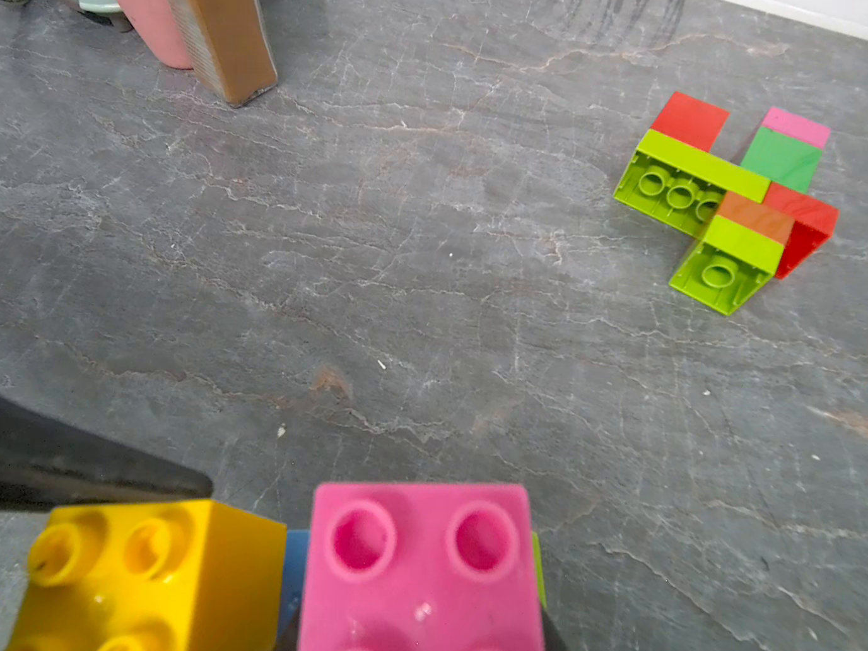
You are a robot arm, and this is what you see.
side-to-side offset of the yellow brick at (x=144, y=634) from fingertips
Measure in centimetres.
left by 4.3
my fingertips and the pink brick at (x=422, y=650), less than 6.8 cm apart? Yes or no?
yes
